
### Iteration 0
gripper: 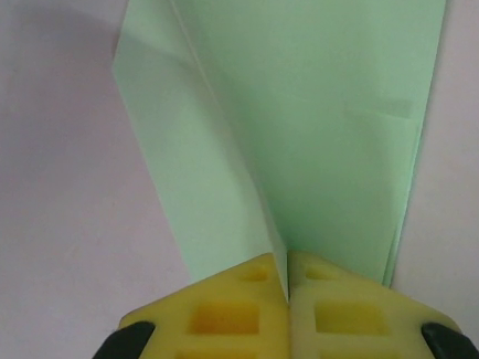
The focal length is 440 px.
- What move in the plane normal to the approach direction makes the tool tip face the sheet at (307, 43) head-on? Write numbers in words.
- Zero centimetres right, four centimetres up.

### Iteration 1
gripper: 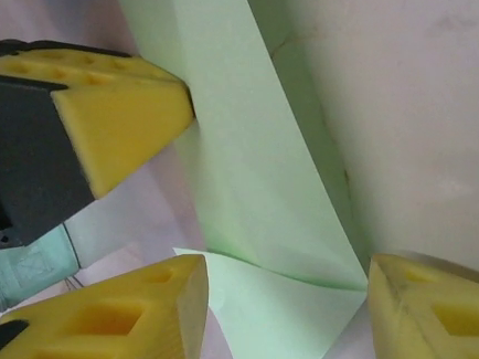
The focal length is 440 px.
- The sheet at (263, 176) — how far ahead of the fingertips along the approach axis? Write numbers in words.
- Four centimetres.
